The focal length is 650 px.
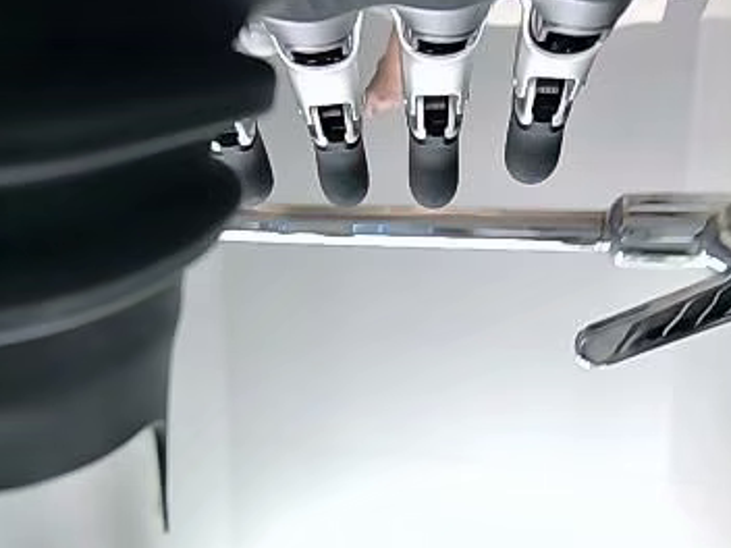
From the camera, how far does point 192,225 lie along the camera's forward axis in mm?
64

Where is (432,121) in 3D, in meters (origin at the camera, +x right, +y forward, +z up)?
(0.018, 0.170, 0.040)

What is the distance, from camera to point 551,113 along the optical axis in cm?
16.6

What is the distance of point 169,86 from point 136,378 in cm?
2.7

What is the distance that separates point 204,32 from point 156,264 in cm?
2.2

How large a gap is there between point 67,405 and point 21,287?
0.012 m

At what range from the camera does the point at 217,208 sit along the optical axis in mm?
67

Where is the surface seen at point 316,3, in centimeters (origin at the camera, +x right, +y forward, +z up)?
(-0.7, 8.9, 3.7)

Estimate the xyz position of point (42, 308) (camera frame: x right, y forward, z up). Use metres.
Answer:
(-0.026, 0.054, -0.003)

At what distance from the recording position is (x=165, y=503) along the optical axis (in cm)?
8.0

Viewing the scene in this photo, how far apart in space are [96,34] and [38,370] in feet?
0.092

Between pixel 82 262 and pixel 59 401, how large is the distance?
0.013m

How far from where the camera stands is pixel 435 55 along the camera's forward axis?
14.5cm

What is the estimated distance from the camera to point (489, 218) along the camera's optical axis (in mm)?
360

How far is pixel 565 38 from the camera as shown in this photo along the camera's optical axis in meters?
0.133

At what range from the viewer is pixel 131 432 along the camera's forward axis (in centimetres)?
6.6

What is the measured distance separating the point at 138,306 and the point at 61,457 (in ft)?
0.050

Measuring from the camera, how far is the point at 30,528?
63mm
